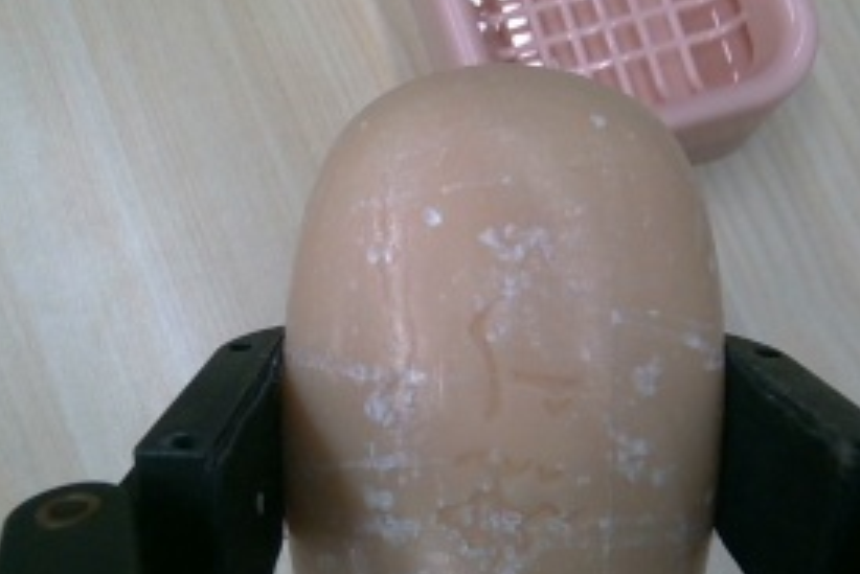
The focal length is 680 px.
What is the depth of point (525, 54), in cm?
17.5
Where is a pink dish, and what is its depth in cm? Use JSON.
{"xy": [679, 23], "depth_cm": 17.8}
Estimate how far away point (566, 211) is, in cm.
6.9
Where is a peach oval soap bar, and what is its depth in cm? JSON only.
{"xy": [503, 346], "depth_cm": 6.8}
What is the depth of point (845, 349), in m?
0.186
